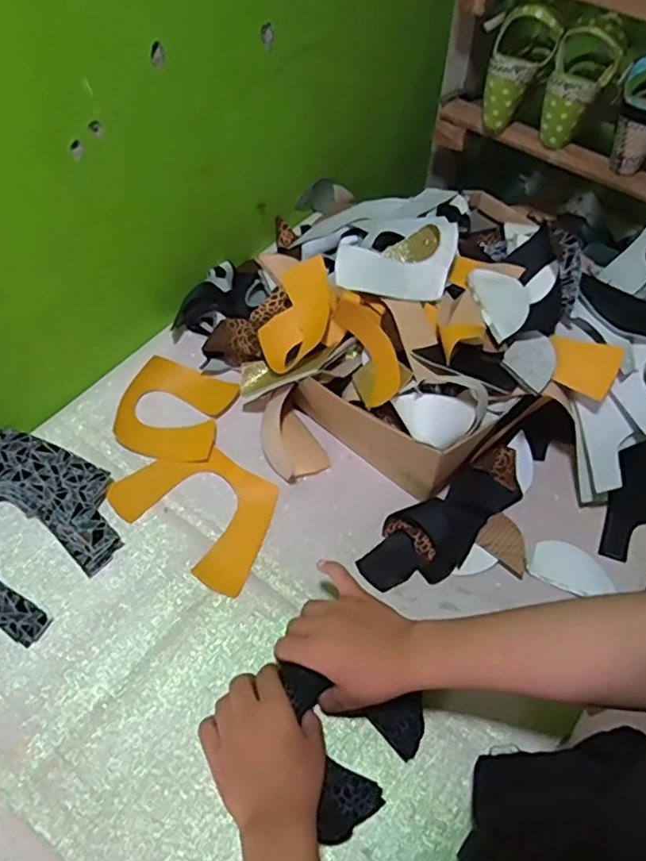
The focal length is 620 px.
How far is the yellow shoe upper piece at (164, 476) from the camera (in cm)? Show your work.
Edge pixels: (111, 485), (249, 573)
Physical span across the view ≈ 16.8 cm
Span in pixels = √((249 - 111)² + (573 - 485)²) = 164 px
Distance = focal length × physical span / span in pixels = 620 × 16.8 / 164 = 63.5 cm
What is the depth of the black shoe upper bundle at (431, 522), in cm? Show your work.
Edge pixels: (364, 579), (518, 481)
Physical span across the view ≈ 18.6 cm
Span in pixels = √((518 - 364)² + (579 - 481)²) = 183 px
Distance = focal length × physical span / span in pixels = 620 × 18.6 / 183 = 63.0 cm
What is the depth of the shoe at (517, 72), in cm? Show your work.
Edge pixels: (542, 2), (486, 132)
Physical span across the view ≈ 18.4 cm
Span in pixels = √((542 - 486)² + (132 - 2)²) = 142 px
Distance = focal length × physical span / span in pixels = 620 × 18.4 / 142 = 80.3 cm
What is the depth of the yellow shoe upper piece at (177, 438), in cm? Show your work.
Edge pixels: (118, 405), (215, 441)
Physical span across the view ≈ 11.6 cm
Span in pixels = √((215 - 118)² + (441 - 405)²) = 103 px
Distance = focal length × physical span / span in pixels = 620 × 11.6 / 103 = 69.8 cm
